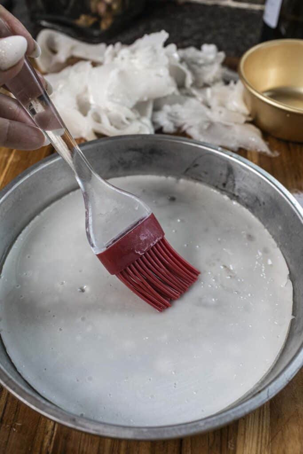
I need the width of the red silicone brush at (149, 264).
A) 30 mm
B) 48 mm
B
